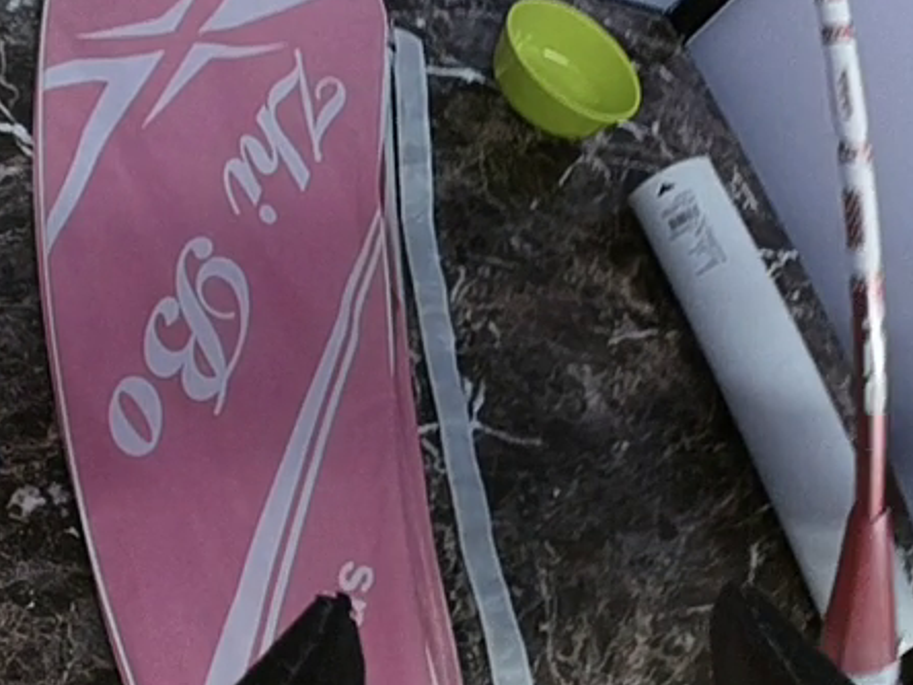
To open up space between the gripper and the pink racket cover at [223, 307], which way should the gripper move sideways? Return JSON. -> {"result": "right"}
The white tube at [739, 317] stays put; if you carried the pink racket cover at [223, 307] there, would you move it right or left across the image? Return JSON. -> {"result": "right"}
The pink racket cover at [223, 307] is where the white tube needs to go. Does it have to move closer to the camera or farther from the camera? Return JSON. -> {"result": "closer"}
